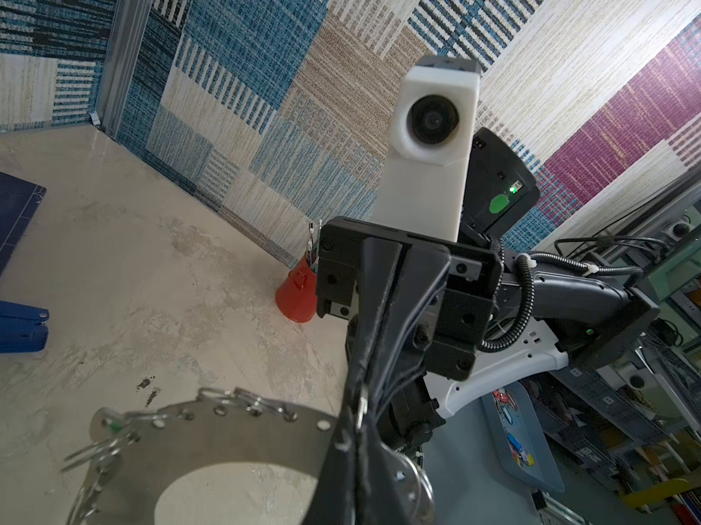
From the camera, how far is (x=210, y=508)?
33.5cm

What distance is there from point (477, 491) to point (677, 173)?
0.702 meters

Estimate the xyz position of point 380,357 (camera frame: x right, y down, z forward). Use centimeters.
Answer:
(1.0, 3.1, 10.4)

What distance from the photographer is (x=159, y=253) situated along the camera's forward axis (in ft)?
1.652

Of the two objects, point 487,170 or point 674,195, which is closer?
point 487,170

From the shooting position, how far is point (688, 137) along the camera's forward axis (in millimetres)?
526

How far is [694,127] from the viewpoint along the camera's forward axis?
517mm

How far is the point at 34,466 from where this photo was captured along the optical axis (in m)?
0.277

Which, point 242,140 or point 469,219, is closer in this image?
point 469,219

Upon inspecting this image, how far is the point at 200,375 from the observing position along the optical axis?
16.52 inches

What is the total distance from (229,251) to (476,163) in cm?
52.9

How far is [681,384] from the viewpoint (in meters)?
0.485

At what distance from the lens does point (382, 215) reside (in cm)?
16.6

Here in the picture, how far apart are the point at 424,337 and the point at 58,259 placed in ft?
1.636

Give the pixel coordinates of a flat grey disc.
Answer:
(222, 438)

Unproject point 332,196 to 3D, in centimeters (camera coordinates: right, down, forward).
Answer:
(-4.1, -14.3, 66.9)

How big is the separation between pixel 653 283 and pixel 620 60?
37.2cm

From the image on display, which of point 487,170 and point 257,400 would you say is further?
point 487,170
